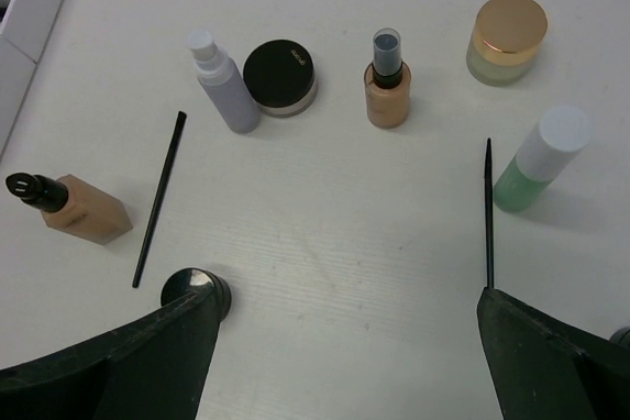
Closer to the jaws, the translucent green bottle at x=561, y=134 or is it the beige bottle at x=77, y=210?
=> the translucent green bottle
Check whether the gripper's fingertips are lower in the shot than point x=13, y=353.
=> no
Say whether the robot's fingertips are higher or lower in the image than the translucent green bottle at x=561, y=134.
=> lower
